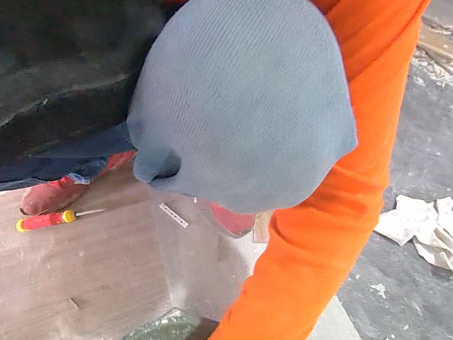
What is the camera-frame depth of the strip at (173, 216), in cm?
49.0
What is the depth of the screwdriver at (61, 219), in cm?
46.4
